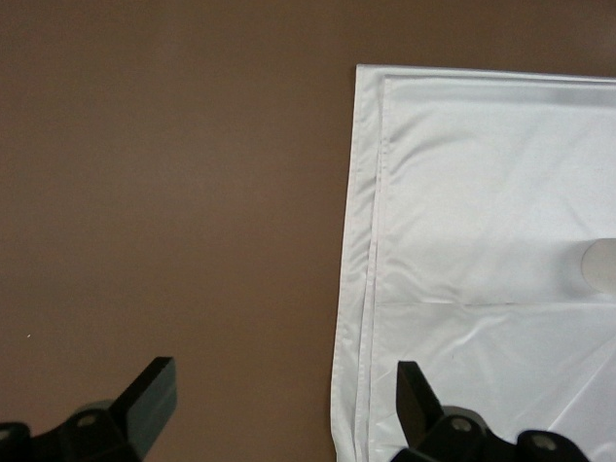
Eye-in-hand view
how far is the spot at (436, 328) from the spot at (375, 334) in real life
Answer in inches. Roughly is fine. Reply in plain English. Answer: Straight-line distance, the spot at (375, 334) to the spot at (436, 328): 4 inches.
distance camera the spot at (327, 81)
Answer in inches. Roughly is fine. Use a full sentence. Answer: Measured from the camera, the spot at (327, 81) is 23 inches away.
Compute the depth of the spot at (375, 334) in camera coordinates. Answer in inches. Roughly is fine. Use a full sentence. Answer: The spot at (375, 334) has a depth from the camera of 24 inches.
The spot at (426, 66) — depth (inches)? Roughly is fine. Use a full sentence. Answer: The spot at (426, 66) appears at a camera distance of 23 inches.
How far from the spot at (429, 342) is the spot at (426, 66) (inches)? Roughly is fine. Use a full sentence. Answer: The distance separating the spot at (426, 66) and the spot at (429, 342) is roughly 17 inches.
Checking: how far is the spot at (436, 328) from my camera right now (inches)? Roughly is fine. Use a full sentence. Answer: Looking through the camera, the spot at (436, 328) is about 24 inches away.
